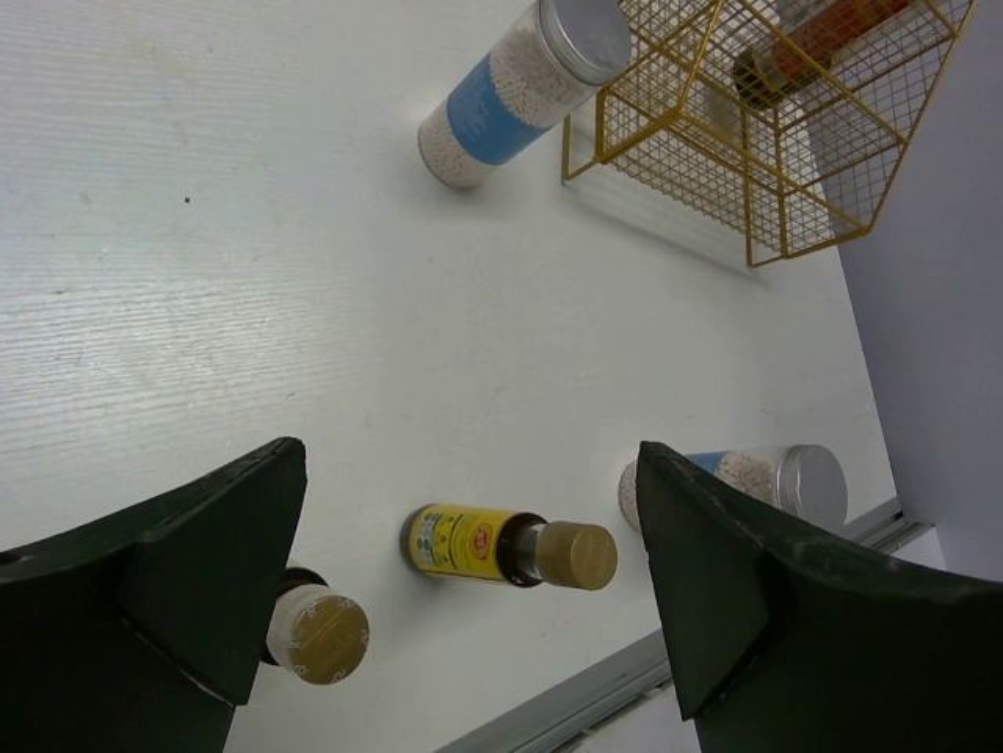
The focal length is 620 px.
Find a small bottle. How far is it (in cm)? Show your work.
Pixel: (521, 549)
Endpoints: (505, 582), (513, 512)
Size in the image = sqrt((513 - 505)^2 + (582 - 512)^2) = 70 px
True size: about 3.4 cm
Depth = focal length * true size / size in the image = 620 * 3.4 / 70 = 30.1 cm
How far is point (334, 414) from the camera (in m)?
0.37
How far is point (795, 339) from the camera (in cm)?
66.3
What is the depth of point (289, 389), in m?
0.35
